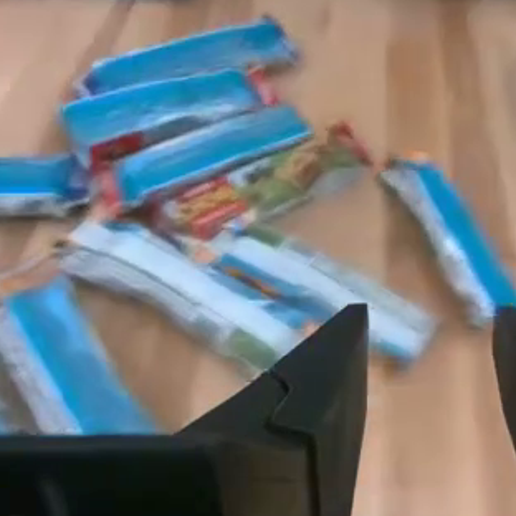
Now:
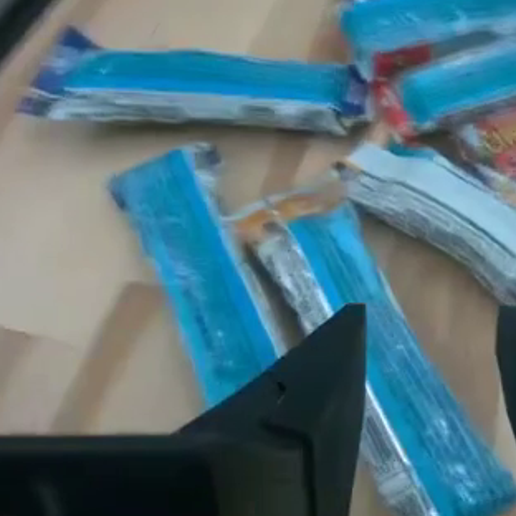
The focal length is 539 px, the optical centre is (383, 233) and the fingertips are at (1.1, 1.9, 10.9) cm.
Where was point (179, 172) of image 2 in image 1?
out of view
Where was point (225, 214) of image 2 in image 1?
out of view
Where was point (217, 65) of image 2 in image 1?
out of view
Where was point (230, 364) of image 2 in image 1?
out of view
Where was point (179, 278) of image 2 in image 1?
out of view
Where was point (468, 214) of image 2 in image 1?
[160, 274]
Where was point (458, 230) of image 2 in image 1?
[150, 289]
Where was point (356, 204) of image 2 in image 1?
[70, 275]
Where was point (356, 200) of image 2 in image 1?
[70, 273]
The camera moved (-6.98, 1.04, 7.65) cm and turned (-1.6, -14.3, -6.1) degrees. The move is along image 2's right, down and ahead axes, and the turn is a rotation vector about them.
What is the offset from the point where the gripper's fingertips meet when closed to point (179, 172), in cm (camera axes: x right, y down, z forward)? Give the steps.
In image 1: out of view, so can't triangulate
Depth ≈ 19.2 cm
Right of the camera = (x - centre x) · depth / focal length = (179 - 383) · 19.2 / 539 = -7.3 cm
Down from the camera = (y - centre y) · depth / focal length = (172 - 233) · 19.2 / 539 = -2.2 cm
From the fingertips = (right, down, depth) - fingertips = (-7.3, -2.2, 19.2) - (1.1, 1.9, 10.9) = (-8.4, -4.1, 8.3) cm
Between the fingers? no
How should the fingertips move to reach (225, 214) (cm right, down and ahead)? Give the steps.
In image 1: out of view, so can't triangulate
Depth ≈ 18.7 cm
Right of the camera = (x - centre x) · depth / focal length = (225 - 383) · 18.7 / 539 = -5.5 cm
Down from the camera = (y - centre y) · depth / focal length = (214 - 233) · 18.7 / 539 = -0.7 cm
From the fingertips = (right, down, depth) - fingertips = (-5.5, -0.7, 18.7) - (1.1, 1.9, 10.9) = (-6.6, -2.6, 7.8) cm
Between the fingers? no
